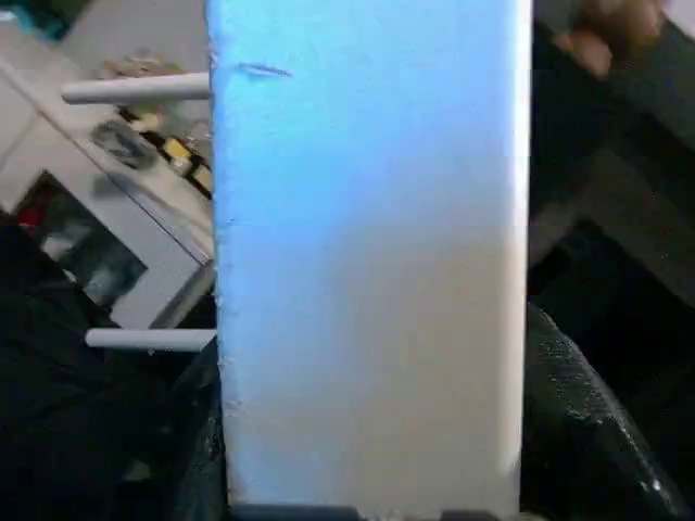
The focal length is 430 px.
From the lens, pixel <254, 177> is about 6.0 cm away.
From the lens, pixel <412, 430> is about 6.3 cm away.
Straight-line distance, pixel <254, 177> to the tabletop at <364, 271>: 2.0 cm.
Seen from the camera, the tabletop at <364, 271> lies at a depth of 6.0 cm.
